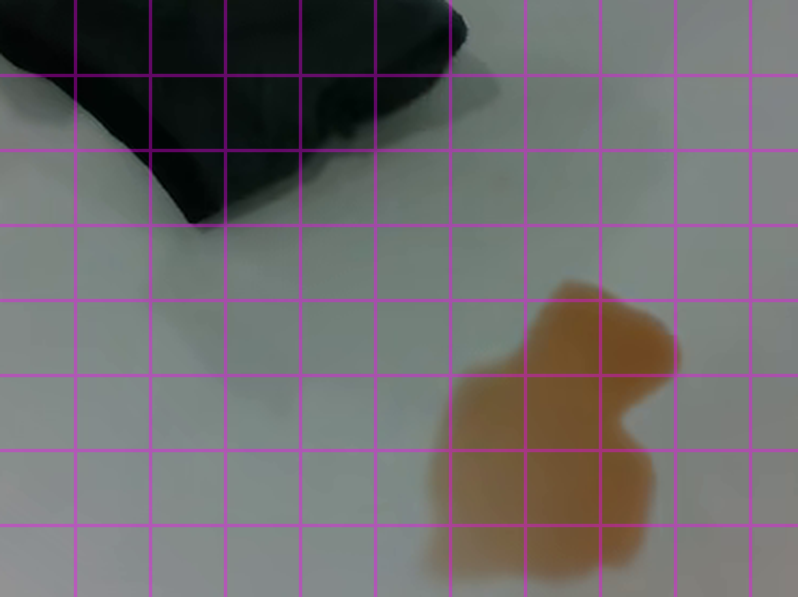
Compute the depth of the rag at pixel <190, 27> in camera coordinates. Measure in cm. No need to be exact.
32
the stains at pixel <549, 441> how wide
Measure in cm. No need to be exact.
5
